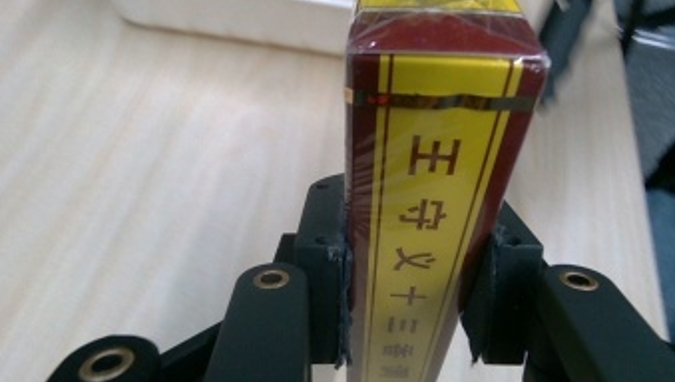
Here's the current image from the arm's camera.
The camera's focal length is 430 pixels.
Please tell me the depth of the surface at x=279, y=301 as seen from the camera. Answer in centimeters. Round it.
That's 7 centimeters.
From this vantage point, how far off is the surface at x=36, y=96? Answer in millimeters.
Maybe 269 millimeters.
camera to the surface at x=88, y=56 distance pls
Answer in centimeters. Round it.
Maybe 29 centimeters.
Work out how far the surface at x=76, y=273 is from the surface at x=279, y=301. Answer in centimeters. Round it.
They're about 20 centimeters apart.
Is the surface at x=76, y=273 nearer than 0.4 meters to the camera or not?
yes
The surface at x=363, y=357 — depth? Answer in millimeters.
Somewhere near 97 millimeters.
